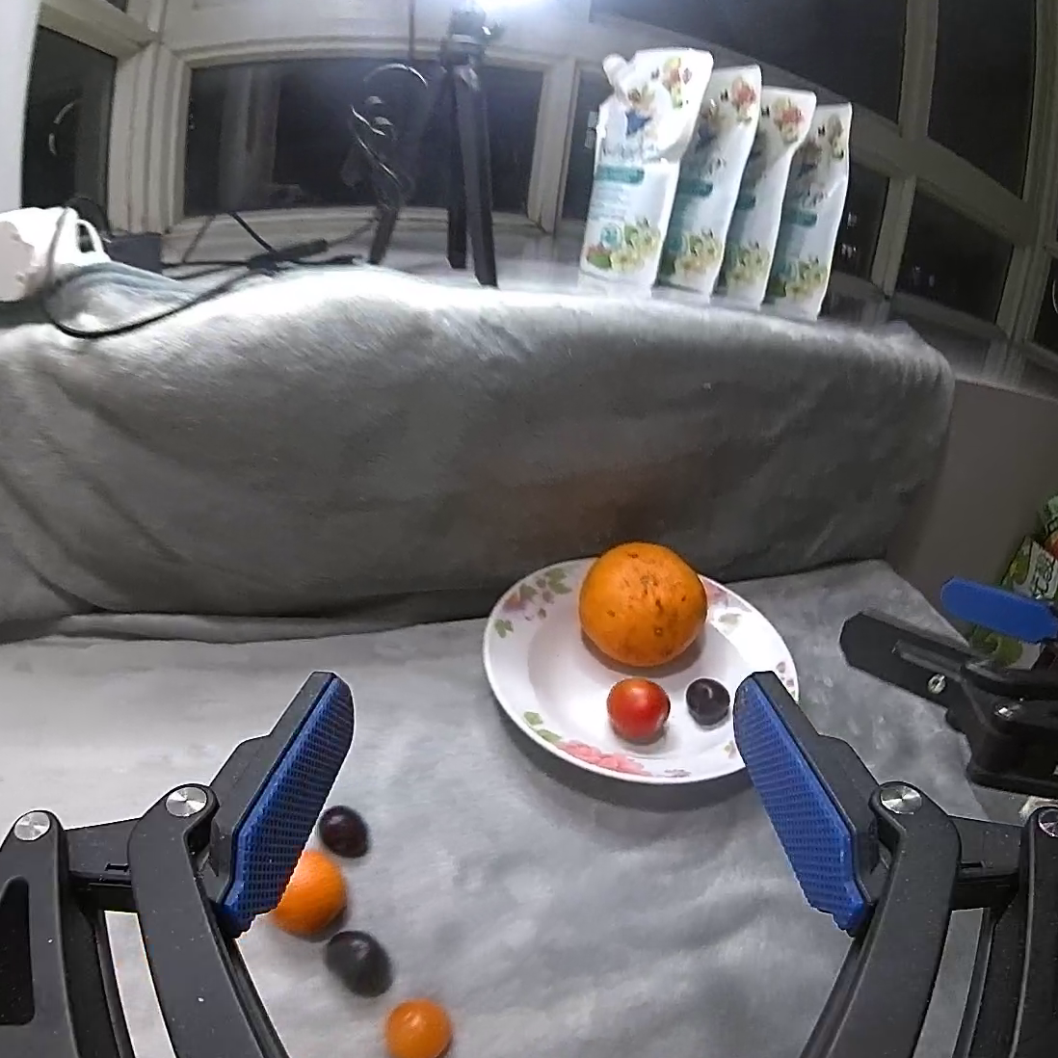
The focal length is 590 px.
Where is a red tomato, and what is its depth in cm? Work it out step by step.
Pixel: (638, 708)
Edge pixels: (606, 712), (670, 712)
Size in pixels = 670 − 606 = 64 px
True size ≈ 3.3 cm
Depth = focal length × true size / size in pixels = 590 × 3.3 / 64 = 30.4 cm
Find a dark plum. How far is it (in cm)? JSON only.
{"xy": [708, 700], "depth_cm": 30.7}
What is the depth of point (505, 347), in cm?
29.2
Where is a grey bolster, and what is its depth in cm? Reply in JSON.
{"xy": [401, 439], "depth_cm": 29.1}
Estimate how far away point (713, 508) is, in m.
0.40
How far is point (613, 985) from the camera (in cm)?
18.4
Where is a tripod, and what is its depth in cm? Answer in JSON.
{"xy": [468, 161], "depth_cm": 33.8}
